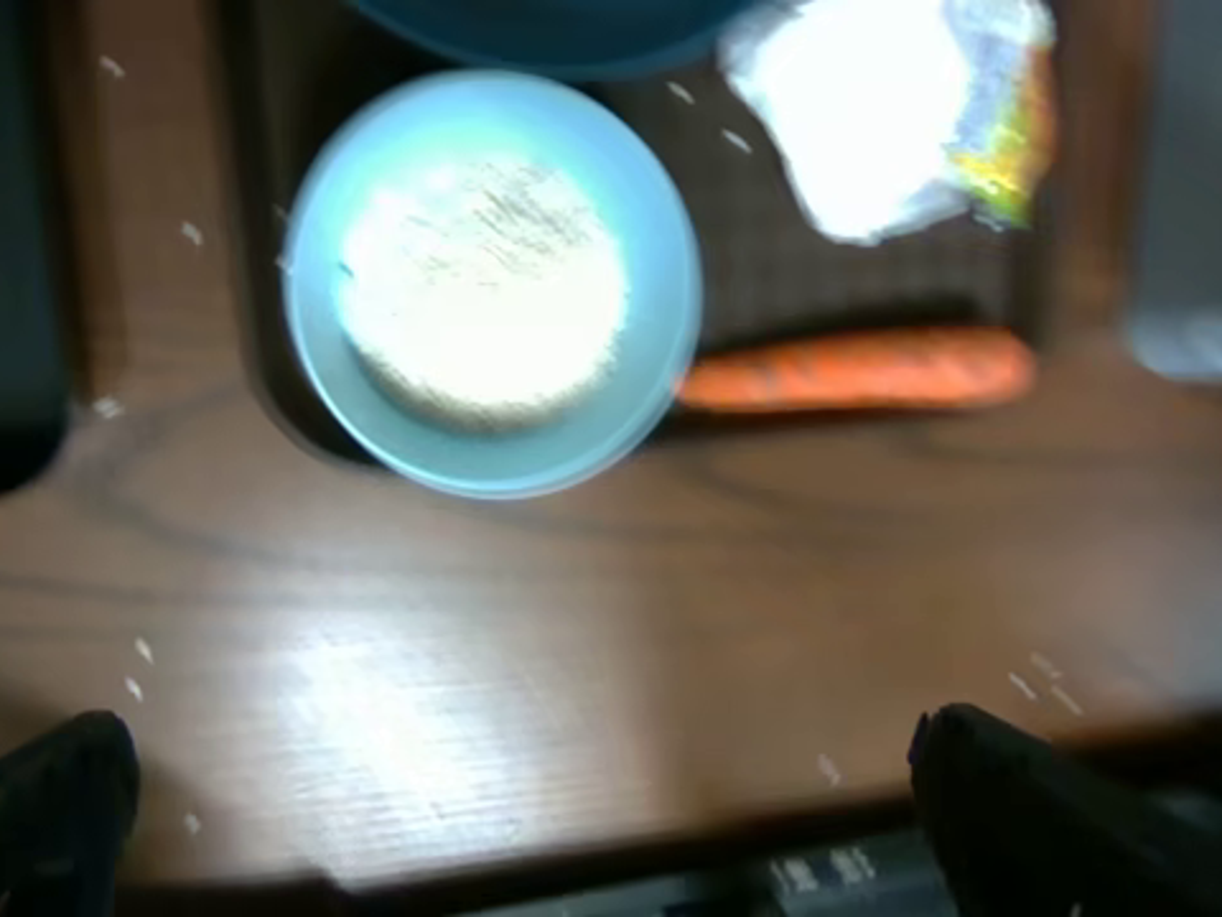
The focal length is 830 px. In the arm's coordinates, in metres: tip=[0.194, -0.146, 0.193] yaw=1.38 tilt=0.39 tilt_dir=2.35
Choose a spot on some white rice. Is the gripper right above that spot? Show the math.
White rice: pixel (484, 289)
Spot straight below the gripper: (394, 479)
Error right in the image ≈ 0.030 m
Error up in the image ≈ 0.065 m
Image right, in the arm's axes = (cos(yaw), sin(yaw)) = (cos(1.38), sin(1.38)) = (0.190, 0.982)
Image up, in the arm's axes = (-sin(yaw), cos(yaw)) = (-0.982, 0.190)
Move = error right × image right + error up × image up = 0.030 × (0.190, 0.982) + 0.065 × (-0.982, 0.190) = (-0.058, 0.042) m
Goal = tip + move = (0.194, -0.146) + (-0.058, 0.042) = (0.136, -0.104) m
Length of the move = √((-0.058)² + 0.042²) = 0.072 m
Lined up (within 0.02 m)? 0.072 ≥ 0.02, so no
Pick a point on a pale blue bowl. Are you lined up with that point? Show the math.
Pale blue bowl: pixel (456, 113)
Spot straight below the gripper: (394, 479)
Error right in the image ≈ 0.017 m
Error up in the image ≈ 0.114 m
Image right, in the arm's axes = (cos(yaw), sin(yaw)) = (cos(1.38), sin(1.38)) = (0.190, 0.982)
Image up, in the arm's axes = (-sin(yaw), cos(yaw)) = (-0.982, 0.190)
Move = error right × image right + error up × image up = 0.017 × (0.190, 0.982) + 0.114 × (-0.982, 0.190) = (-0.109, 0.038) m
Goal = tip + move = (0.194, -0.146) + (-0.109, 0.038) = (0.085, -0.108) m
Length of the move = √((-0.109)² + 0.038²) = 0.115 m
Lined up (within 0.02 m)? 0.115 ≥ 0.02, so no
